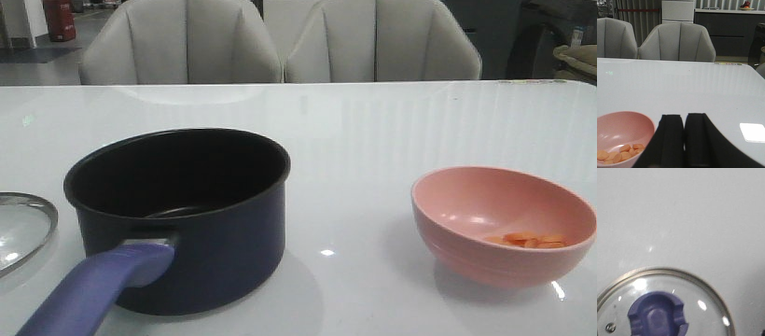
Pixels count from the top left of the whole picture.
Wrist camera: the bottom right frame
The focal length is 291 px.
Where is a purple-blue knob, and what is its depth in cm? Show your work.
Position in the image: (656, 324)
Edge pixels: (630, 325), (685, 317)
Apparent span = sqrt((685 - 630)**2 + (325 - 317)**2) = 56 px
Physical span ~ 5.2 cm
Depth = focal length * physical span / apparent span = 291 * 5.2 / 56 = 27.0 cm
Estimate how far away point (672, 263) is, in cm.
37.8
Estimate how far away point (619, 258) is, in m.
0.375
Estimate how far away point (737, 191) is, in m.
0.448
